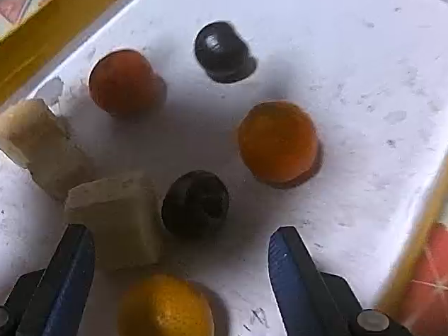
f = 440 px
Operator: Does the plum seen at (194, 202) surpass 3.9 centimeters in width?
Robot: no
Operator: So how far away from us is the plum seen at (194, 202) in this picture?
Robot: 16.2 centimeters or so.
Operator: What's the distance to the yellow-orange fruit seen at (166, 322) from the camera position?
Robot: I'd estimate 12.7 centimeters.
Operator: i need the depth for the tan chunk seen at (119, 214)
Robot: I'd estimate 15.3 centimeters.
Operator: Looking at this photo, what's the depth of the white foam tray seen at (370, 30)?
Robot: 22.4 centimeters, roughly.
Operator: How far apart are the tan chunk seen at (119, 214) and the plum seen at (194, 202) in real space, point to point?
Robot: I get 2.9 centimeters.
